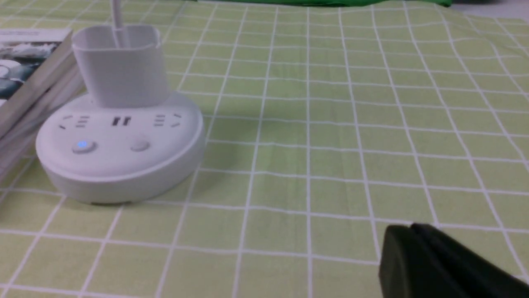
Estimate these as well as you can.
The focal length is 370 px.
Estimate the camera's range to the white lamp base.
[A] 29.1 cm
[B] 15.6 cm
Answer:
[A] 29.1 cm
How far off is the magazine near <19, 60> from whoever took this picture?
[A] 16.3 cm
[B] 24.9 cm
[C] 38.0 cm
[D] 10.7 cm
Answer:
[C] 38.0 cm
